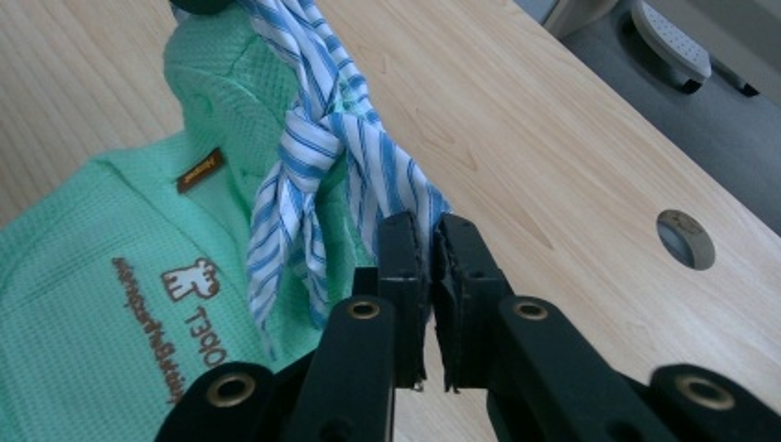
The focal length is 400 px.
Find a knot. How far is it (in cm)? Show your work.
Pixel: (310, 148)
Endpoints: (282, 135), (327, 170)
Span in pixels = √((327 − 282)² + (170 − 135)²) = 57 px
True span ≈ 1.4 cm
Distance = focal length × true span / span in pixels = 400 × 1.4 / 57 = 9.8 cm
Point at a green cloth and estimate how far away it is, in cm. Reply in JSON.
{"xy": [109, 345], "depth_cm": 16.9}
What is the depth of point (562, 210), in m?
0.276
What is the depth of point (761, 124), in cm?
146.5
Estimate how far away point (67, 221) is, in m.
0.188
